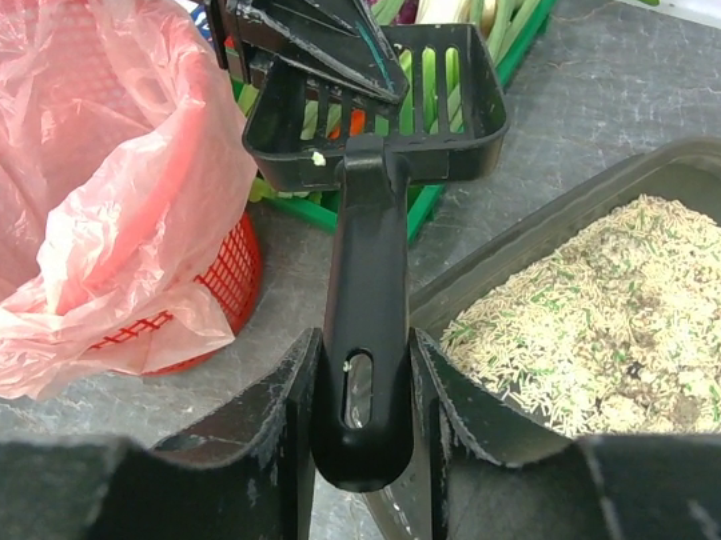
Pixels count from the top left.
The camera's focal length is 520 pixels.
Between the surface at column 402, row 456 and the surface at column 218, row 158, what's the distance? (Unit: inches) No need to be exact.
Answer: approx 8 in
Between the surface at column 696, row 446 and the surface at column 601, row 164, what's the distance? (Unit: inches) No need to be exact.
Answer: approx 19 in
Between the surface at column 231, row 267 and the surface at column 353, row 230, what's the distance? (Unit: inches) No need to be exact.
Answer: approx 9 in
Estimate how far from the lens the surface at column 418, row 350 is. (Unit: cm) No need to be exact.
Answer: Approximately 13 cm.
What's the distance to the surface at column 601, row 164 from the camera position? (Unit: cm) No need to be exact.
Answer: The camera is 47 cm from the surface at column 601, row 164.
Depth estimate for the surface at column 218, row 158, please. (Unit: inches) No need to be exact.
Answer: Somewhere near 11 in.
